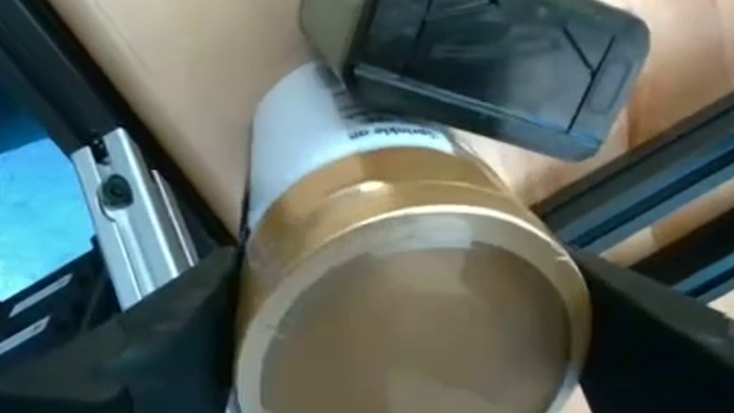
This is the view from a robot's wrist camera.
[request] Taking depth into account, what's the distance between point (653, 225) and point (209, 325), in centimeters?
[reply] About 20.1 centimetres.
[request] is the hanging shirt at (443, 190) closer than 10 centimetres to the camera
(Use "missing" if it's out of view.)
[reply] missing
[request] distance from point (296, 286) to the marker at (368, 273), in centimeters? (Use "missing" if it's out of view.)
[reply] missing
